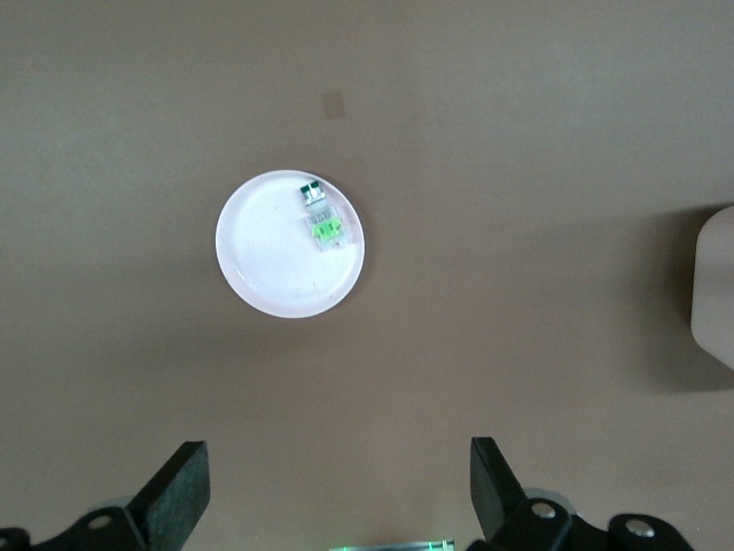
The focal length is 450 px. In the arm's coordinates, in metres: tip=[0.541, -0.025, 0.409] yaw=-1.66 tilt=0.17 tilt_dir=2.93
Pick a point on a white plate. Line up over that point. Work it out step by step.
White plate: pixel (264, 269)
Going straight down, the gripper lands at: (368, 246)
Offset right in the image: about -0.135 m
Offset up in the image: about -0.025 m
Image right, in the arm's axes = (cos(yaw), sin(yaw)) = (cos(-1.66), sin(-1.66)) = (-0.089, -0.996)
Image up, in the arm's axes = (-sin(yaw), cos(yaw)) = (0.996, -0.089)
Move = offset right * image right + offset up * image up = -0.135 * (-0.089, -0.996) + (-0.025) * (0.996, -0.089) = (-0.013, 0.137) m
New position = tip + move = (0.541, -0.025) + (-0.013, 0.137) = (0.528, 0.112) m
Length of the move = sqrt((-0.013)^2 + 0.137^2) = 0.138 m
Lined up before the move (within 0.02 m)? 0.138 >= 0.02, so no
